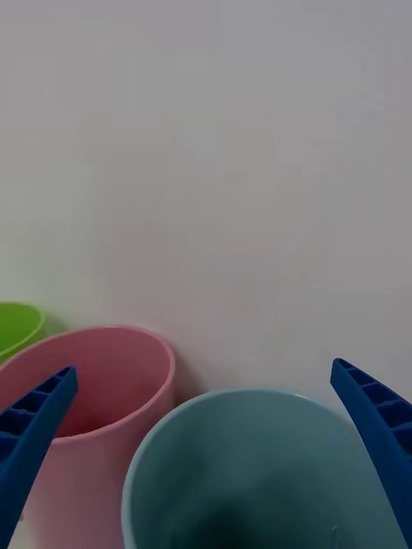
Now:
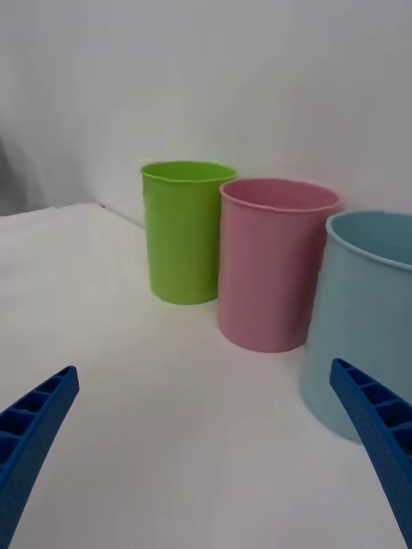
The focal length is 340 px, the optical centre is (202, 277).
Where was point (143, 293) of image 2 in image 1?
out of view
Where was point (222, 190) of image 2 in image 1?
out of view
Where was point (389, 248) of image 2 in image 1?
[244, 437]
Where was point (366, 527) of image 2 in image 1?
out of view
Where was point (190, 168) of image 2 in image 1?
out of view
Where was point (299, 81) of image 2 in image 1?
[90, 206]
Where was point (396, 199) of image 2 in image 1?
[242, 352]
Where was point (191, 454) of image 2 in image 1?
out of view
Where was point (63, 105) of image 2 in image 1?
out of view
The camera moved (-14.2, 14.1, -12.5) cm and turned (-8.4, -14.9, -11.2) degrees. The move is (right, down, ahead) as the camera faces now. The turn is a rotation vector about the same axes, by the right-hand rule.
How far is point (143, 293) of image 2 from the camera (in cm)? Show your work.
Same point in image 1: out of view, so can't triangulate
Depth by eye ≈ 63.2 cm
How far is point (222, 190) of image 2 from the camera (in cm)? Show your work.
Same point in image 1: out of view, so can't triangulate
Depth by eye ≈ 46.1 cm
